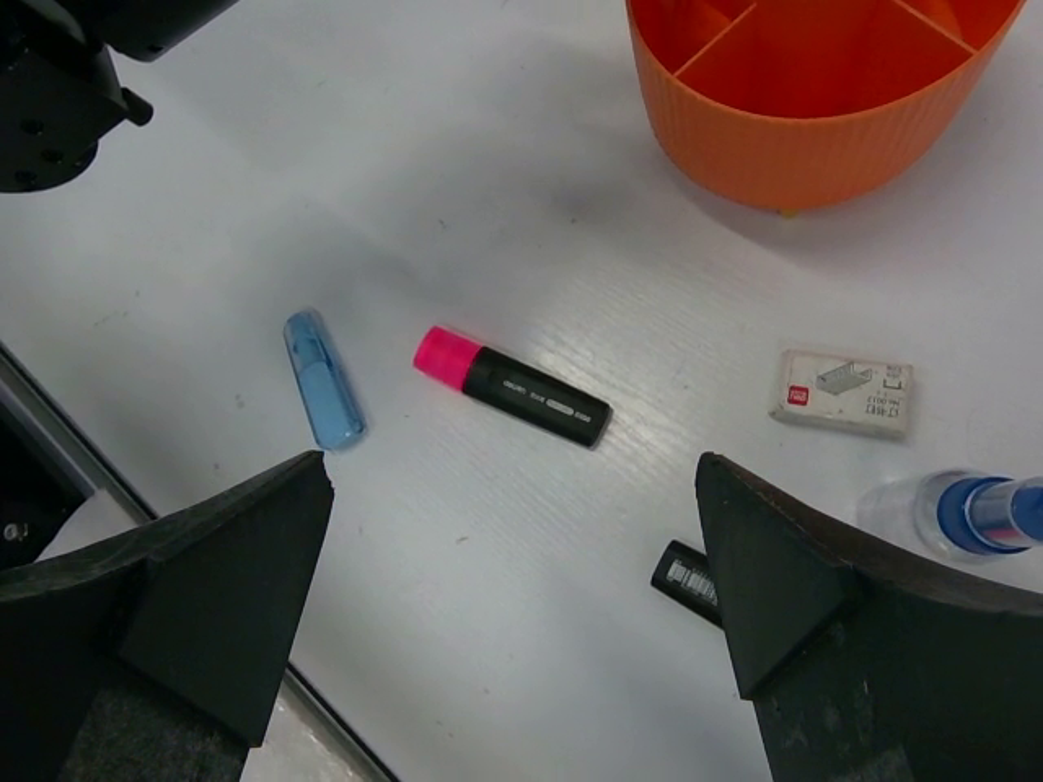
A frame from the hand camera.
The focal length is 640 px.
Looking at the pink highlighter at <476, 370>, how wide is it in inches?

1.0

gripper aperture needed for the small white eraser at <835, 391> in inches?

1.3

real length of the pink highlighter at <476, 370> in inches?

4.2

